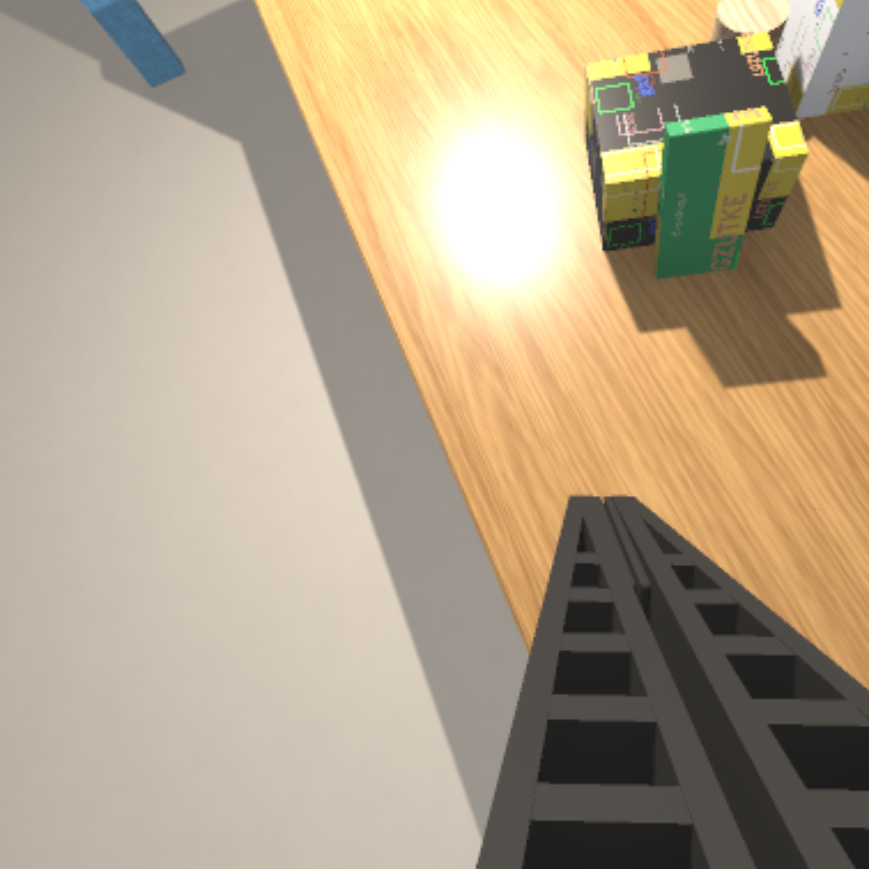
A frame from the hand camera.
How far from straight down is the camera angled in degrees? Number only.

21

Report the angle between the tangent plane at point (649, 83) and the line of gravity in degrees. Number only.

90

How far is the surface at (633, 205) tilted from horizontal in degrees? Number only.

90

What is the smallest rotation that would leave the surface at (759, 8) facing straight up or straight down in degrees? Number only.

0

